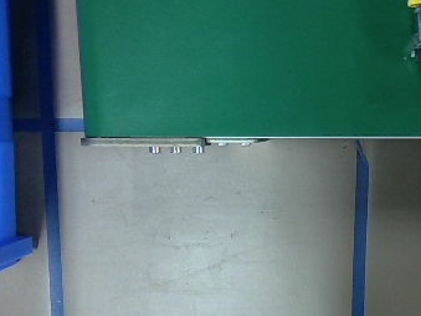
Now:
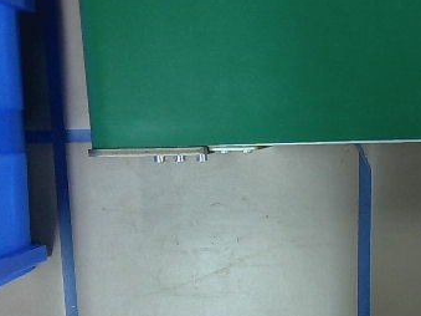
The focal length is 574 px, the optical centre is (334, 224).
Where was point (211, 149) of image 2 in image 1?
[209, 141]
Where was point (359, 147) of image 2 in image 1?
[357, 143]
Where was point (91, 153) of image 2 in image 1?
[84, 142]
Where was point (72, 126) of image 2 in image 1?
[63, 114]
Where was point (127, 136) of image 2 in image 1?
[121, 125]
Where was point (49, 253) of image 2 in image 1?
[34, 245]
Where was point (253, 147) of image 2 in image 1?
[252, 140]
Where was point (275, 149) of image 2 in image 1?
[272, 143]
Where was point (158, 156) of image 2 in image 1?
[153, 146]
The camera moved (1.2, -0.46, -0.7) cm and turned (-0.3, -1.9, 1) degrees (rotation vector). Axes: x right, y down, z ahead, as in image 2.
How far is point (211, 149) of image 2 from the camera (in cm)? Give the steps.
Match in image 1: (209, 141)
Lens distortion: small
Corrected for the turn = (209, 141) rotated by (0.3, 1.9, -1) degrees = (227, 141)
Parallax in x = 227 - 211 = 16 px
Pixels from centre = 227 - 334 = -107 px
Depth = (focal length * move right - pixels from centre * move ahead) / parallax = (574 * 1.2 - (-107) * (-0.7)) / 16 = (688.8 - 74.9) / 16 = 613.9 / 16 = 38.4 cm
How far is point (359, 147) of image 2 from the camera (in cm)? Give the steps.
Match in image 1: (357, 143)
Lens distortion: small
Corrected for the turn = (357, 143) rotated by (0.3, 1.9, -1) degrees = (375, 139)
Parallax in x = 375 - 359 = 16 px
Pixels from centre = 375 - 334 = 41 px
Depth = (focal length * move right - pixels from centre * move ahead) / parallax = (574 * 1.2 - 41 * (-0.7)) / 16 = (688.8 - (-28.7)) / 16 = 717.5 / 16 = 44.8 cm
